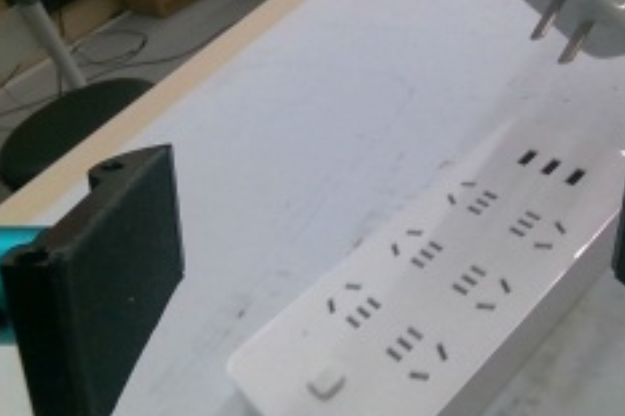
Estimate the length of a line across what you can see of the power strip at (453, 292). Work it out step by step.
Physical size ~ 9.0 cm
Edge pixels: (393, 220), (517, 368)
Size in the image = sqrt((517 - 393)**2 + (368 - 220)**2) = 193 px
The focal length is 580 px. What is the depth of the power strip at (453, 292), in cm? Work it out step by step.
Depth = focal length * physical size / size in the image = 580 * 9.0 / 193 = 27.0 cm
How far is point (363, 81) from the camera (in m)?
0.47
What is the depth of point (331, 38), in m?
0.54
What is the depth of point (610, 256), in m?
0.28
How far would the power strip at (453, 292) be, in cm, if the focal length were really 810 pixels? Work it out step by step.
Depth = focal length * physical size / size in the image = 810 * 9.0 / 193 = 37.8 cm
